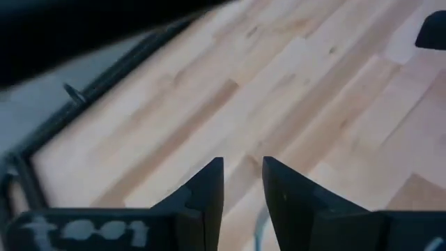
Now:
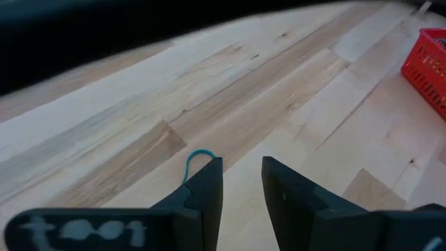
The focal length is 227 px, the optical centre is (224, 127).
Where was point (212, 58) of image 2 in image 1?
[272, 92]
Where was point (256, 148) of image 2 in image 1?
[316, 168]
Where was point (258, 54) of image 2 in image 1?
[310, 77]
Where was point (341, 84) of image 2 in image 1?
[394, 91]
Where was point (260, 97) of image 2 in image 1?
[317, 121]
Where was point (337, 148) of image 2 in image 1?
[389, 157]
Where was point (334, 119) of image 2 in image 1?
[386, 130]
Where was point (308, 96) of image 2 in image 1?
[360, 111]
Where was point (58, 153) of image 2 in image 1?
hidden
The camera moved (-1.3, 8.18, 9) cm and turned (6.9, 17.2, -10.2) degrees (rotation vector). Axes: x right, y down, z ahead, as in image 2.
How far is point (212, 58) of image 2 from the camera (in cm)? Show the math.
Same point in image 1: (272, 92)
Lens distortion: small
Corrected for the turn = (272, 92) rotated by (-6.9, -17.2, 10.2) degrees = (206, 123)
Disparity in y = 123 - 58 = 65 px
Pixels from centre = 123 - 127 = -4 px
Depth = (focal length * move down - pixels from centre * move ahead) / disparity = (227 * 8.18 - (-4) * 9) / 65 = (1856.86 - (-36)) / 65 = 1892.86 / 65 = 29.1 cm
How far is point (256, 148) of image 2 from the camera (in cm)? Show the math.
Same point in image 1: (316, 168)
Lens distortion: small
Corrected for the turn = (316, 168) rotated by (-6.9, -17.2, 10.2) degrees = (235, 203)
Disparity in y = 203 - 148 = 55 px
Pixels from centre = 203 - 127 = 76 px
Depth = (focal length * move down - pixels from centre * move ahead) / disparity = (227 * 8.18 - 76 * 9) / 55 = (1856.86 - 684) / 55 = 1172.86 / 55 = 21.3 cm
